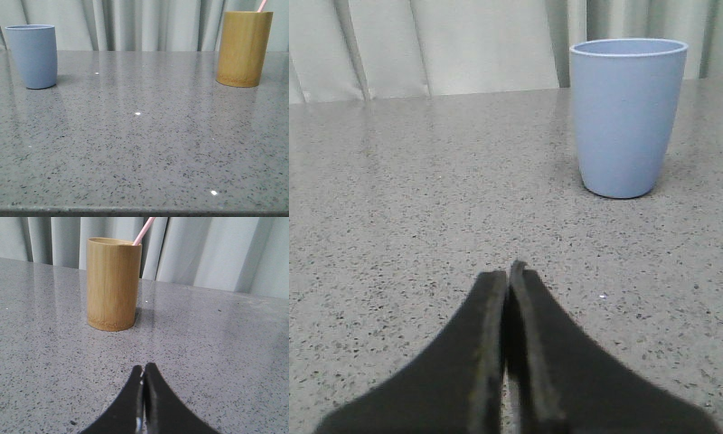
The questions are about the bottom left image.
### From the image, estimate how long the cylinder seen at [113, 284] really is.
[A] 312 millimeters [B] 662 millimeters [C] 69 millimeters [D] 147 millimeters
[D]

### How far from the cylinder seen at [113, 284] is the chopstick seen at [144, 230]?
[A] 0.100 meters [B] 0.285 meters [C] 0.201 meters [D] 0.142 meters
[A]

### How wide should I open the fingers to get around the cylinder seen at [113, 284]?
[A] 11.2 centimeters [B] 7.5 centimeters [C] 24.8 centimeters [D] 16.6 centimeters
[B]

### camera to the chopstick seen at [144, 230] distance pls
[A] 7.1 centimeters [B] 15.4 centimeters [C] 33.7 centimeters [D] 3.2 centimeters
[C]

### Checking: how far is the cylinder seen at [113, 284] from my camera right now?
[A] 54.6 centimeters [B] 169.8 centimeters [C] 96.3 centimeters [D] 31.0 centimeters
[D]

